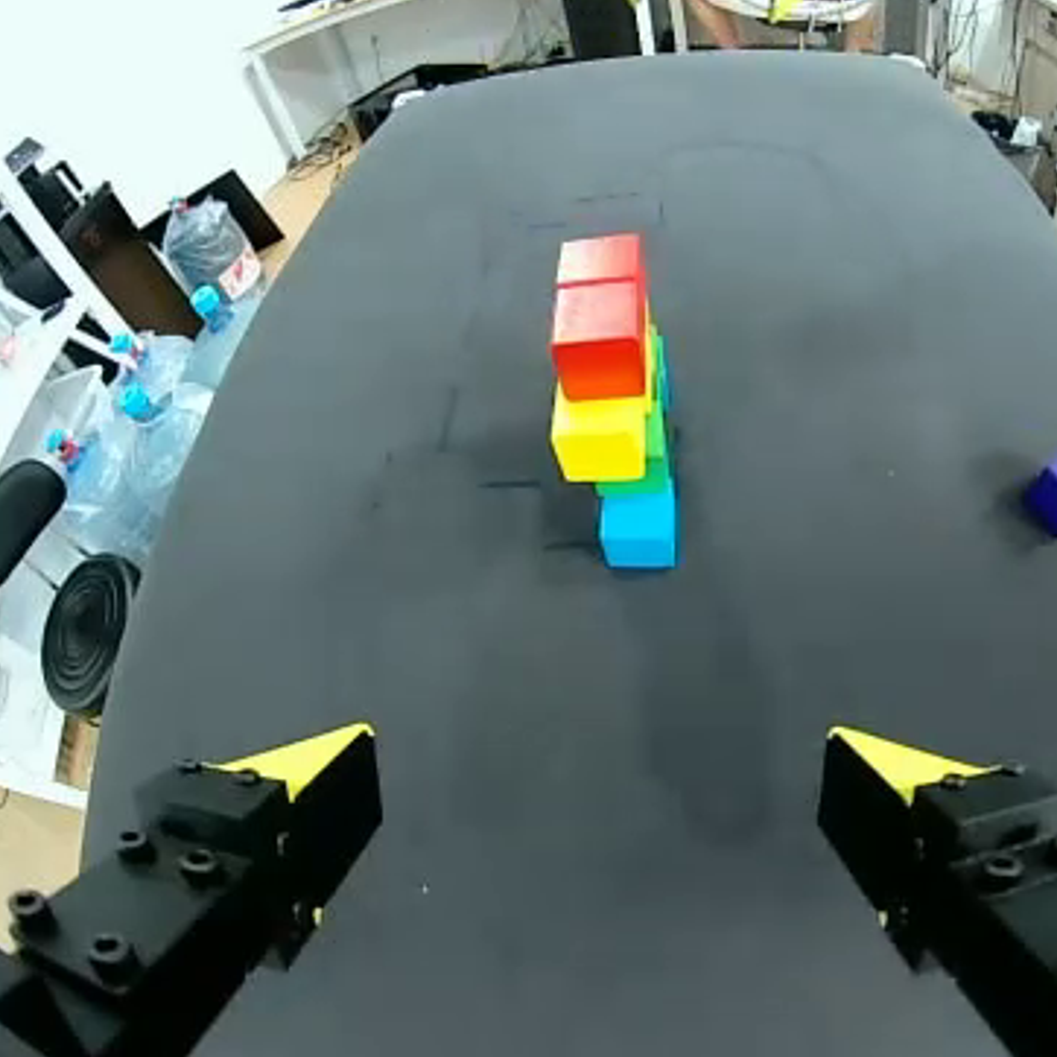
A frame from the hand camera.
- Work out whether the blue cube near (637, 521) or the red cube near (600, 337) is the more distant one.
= blue cube
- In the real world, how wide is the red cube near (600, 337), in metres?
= 0.031
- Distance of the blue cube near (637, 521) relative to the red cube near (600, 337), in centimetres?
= 9.0
